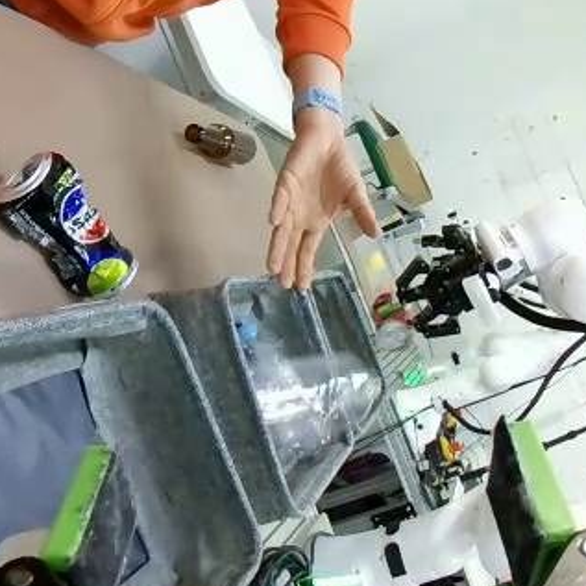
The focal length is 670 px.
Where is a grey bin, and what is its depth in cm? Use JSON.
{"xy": [126, 350], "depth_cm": 52.8}
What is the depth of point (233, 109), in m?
1.40
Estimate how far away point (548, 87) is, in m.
3.31
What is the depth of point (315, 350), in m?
0.85
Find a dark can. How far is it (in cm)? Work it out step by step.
Position in the image: (43, 204)
Opposite edges: (19, 172), (119, 291)
Apparent size = sqrt((119 - 19)**2 + (291 - 172)**2) = 155 px
Actual size ~ 12.8 cm
Distance from the camera = focal length * actual size / apparent size = 670 * 12.8 / 155 = 55.3 cm
